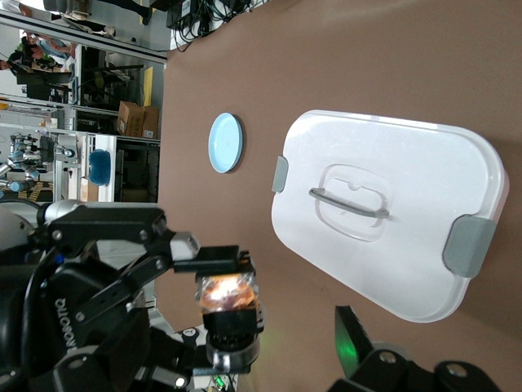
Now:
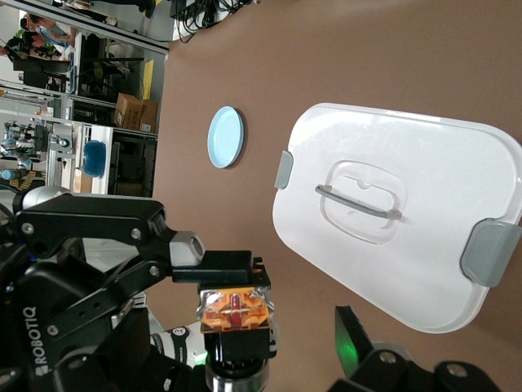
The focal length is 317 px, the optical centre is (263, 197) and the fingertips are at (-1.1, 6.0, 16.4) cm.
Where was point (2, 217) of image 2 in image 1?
[29, 228]
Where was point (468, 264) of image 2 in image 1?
[450, 257]
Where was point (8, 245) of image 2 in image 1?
[36, 252]
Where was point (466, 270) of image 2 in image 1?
[448, 263]
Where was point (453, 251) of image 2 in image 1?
[436, 246]
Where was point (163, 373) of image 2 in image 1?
[171, 352]
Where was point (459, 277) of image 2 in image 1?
[442, 269]
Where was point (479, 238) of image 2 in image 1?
[458, 233]
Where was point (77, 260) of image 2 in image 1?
[95, 260]
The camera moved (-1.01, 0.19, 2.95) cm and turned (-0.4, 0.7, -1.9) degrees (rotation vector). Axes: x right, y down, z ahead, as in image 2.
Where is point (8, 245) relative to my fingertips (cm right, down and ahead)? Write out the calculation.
In image 1: (36, 252)
Lens distortion: small
Without the rotation = (36, 252) rotated by (0.4, -0.7, 1.9) degrees = (29, 243)
Shift in x = 29 - 8 = 21 px
Pixels from centre = 29 - 263 = -234 px
Depth = (focal length * move right - pixels from centre * move ahead) / shift = (317 * (-1.01) - (-234) * 2.95) / 21 = (-320.17 - (-690.3)) / 21 = 370.13 / 21 = 17.6 cm
Right of the camera = (x - centre x) * depth / focal length = (8 - 263) * 17.6 / 317 = -14.2 cm
Down from the camera = (y - centre y) * depth / focal length = (245 - 197) * 17.6 / 317 = 2.7 cm
Offset = (right, down, depth) - fingertips = (-14.2, 2.7, 17.6) - (-1.1, 6.0, 16.4) = (-13.1, -3.3, 1.2) cm
Would closing now pinch that exact spot? no
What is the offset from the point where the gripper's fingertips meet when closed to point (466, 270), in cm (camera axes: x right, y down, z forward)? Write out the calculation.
In image 1: (448, 263)
Lens distortion: small
Without the rotation = (448, 263) rotated by (0.4, -0.7, 1.9) degrees = (440, 266)
Shift in x = 440 - 466 = -26 px
Pixels from centre = 440 - 263 = 177 px
Depth = (focal length * move right - pixels from centre * move ahead) / shift = (317 * (-1.01) - 177 * 2.95) / (-26) = (-320.17 - 522.15) / (-26) = -842.32 / (-26) = 32.4 cm
Right of the camera ≈ 21.1 cm
Down from the camera ≈ 7.6 cm
Offset = (right, down, depth) - fingertips = (21.1, 7.6, 32.4) - (-1.1, 6.0, 16.4) = (22.2, 1.6, 16.0) cm
Would closing now pinch that exact spot? no
